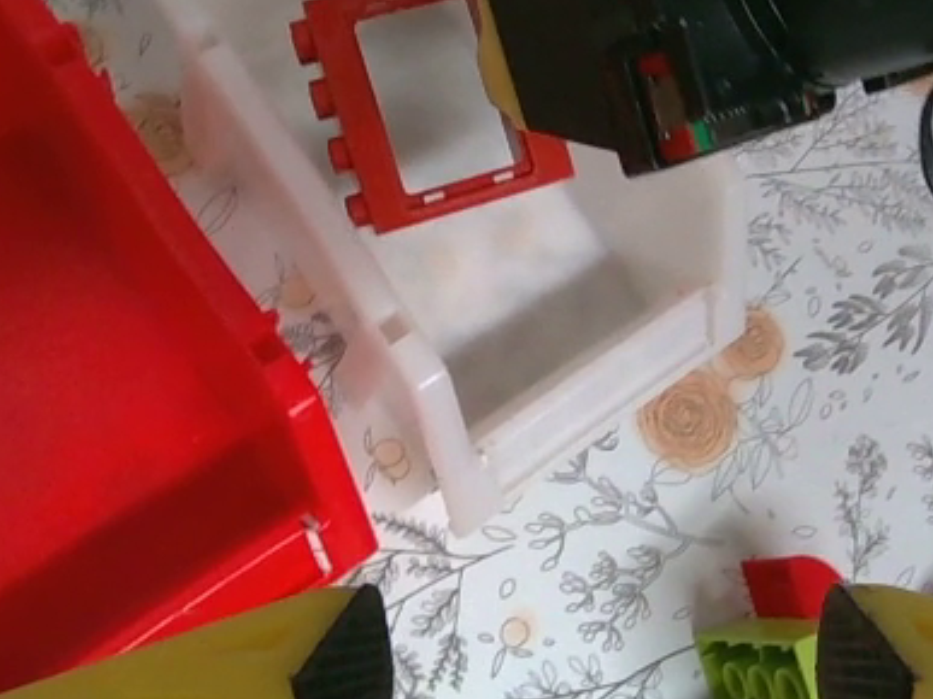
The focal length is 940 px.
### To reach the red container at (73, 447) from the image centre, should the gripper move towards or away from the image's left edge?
towards

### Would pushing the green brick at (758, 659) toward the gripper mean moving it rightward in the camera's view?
no

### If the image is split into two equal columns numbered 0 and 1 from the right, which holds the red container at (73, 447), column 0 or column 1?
column 1

